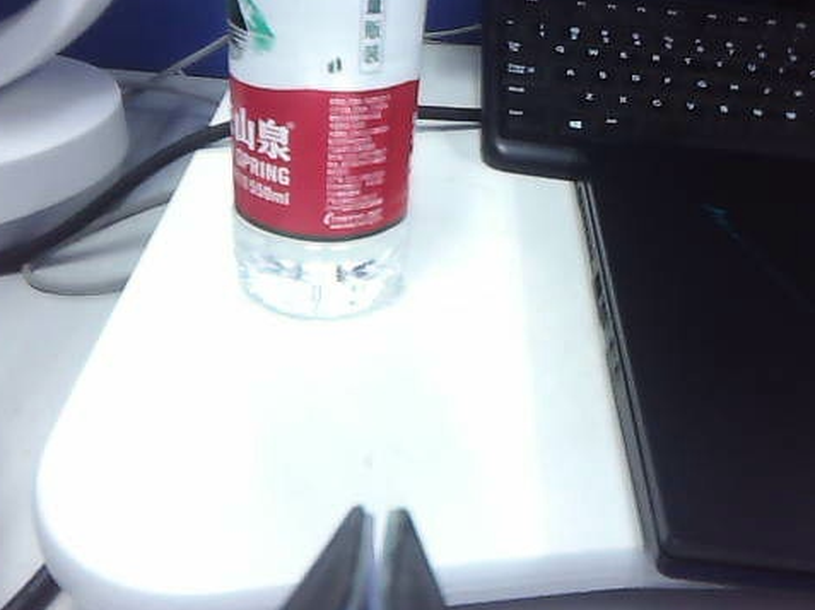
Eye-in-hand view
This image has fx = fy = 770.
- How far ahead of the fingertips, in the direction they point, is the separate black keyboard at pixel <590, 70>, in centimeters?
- 35.9 cm.
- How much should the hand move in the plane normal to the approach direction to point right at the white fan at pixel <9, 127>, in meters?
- Left by 0.214 m / down by 0.073 m.
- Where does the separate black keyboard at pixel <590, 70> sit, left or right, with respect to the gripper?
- Right.
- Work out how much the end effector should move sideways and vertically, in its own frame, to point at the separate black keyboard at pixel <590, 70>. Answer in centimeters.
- Right by 8.3 cm / down by 6.7 cm.
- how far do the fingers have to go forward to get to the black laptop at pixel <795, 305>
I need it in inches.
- 6.9 in.
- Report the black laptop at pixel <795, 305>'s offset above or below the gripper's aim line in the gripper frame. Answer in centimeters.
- Down by 9.6 cm.
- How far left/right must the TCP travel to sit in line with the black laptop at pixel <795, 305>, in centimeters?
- Right by 13.6 cm.
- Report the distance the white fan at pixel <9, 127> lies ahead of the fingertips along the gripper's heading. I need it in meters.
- 0.289 m.
